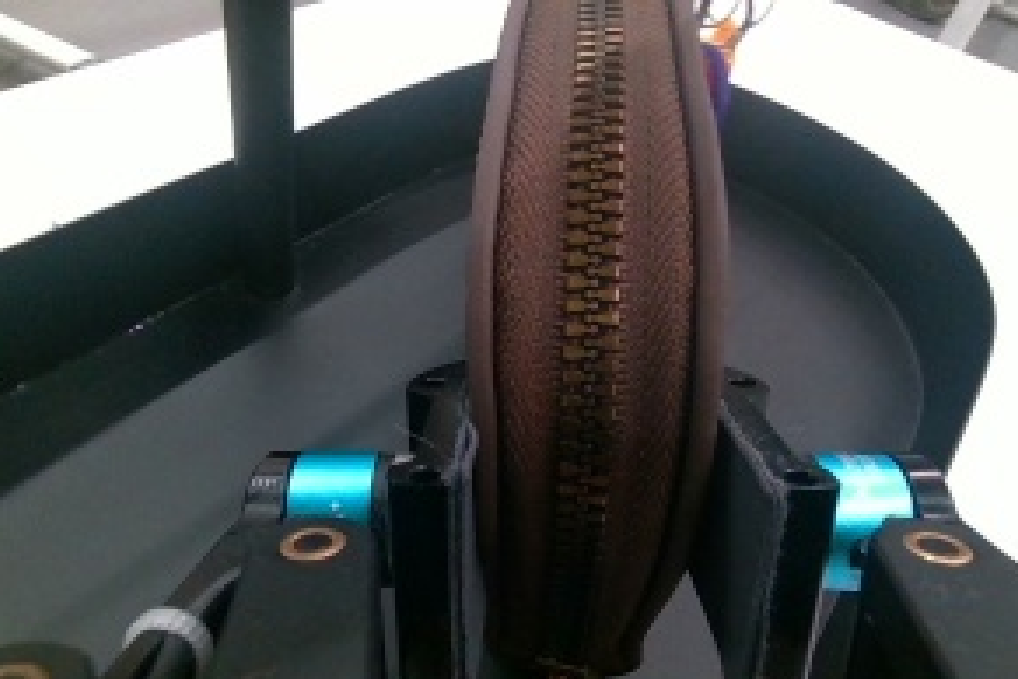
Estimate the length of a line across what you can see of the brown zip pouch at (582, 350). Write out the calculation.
True size ≈ 2.8 cm
Edge pixels: (470, 350), (718, 350)
Apparent size = 718 − 470 = 248 px
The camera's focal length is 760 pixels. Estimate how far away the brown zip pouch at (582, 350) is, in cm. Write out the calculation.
Distance = focal length × true size / apparent size = 760 × 2.8 / 248 = 8.6 cm
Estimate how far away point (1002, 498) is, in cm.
17.9
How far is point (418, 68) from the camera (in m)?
0.279
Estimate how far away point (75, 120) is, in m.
0.246
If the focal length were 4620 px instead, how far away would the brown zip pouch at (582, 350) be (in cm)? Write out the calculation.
Distance = focal length × true size / apparent size = 4620 × 2.8 / 248 = 52.2 cm
